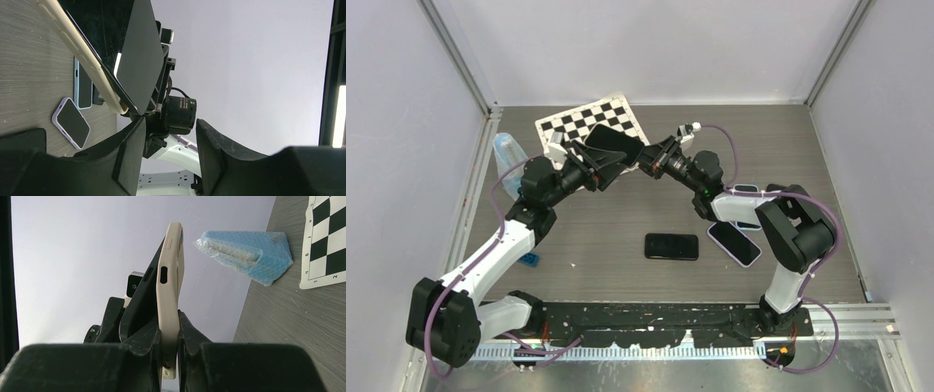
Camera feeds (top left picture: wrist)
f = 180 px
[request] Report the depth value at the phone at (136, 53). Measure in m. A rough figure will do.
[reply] 0.13m
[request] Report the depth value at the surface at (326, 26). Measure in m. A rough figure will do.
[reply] 0.75m
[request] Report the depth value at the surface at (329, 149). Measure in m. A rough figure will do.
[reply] 0.03m
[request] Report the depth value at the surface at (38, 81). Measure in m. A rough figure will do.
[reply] 0.36m
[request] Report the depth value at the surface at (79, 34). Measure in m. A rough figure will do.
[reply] 0.07m
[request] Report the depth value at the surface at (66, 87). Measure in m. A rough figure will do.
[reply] 0.45m
